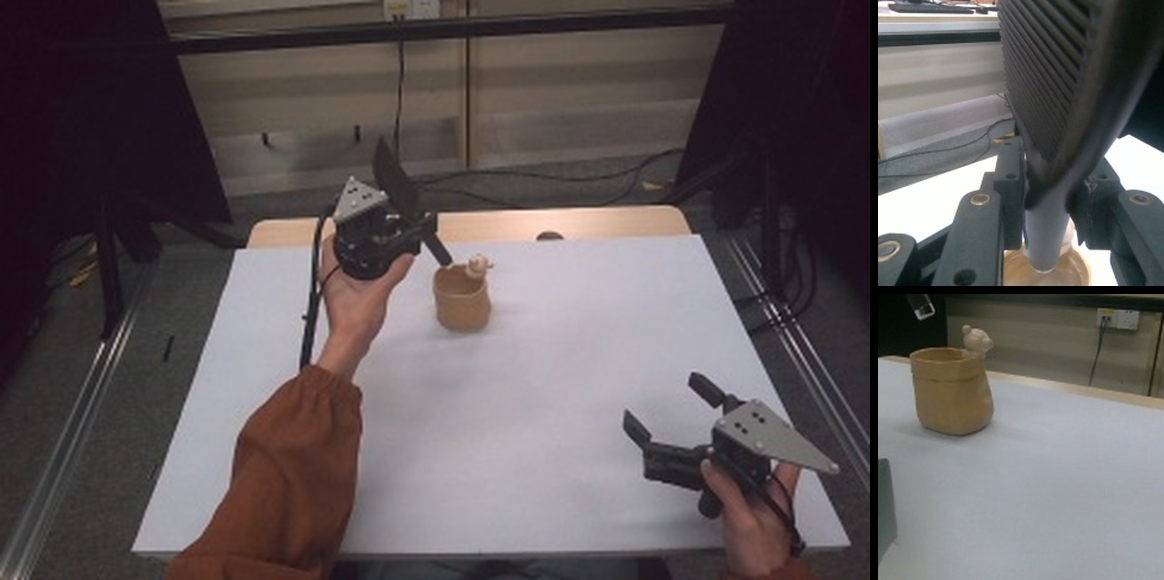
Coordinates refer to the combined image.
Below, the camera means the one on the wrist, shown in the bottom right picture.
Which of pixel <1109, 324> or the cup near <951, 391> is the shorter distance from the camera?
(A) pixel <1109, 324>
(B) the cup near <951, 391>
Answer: B
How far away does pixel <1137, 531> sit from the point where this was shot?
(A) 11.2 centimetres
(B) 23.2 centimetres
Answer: B
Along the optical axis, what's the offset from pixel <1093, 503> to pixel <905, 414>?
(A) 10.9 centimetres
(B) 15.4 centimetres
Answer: B
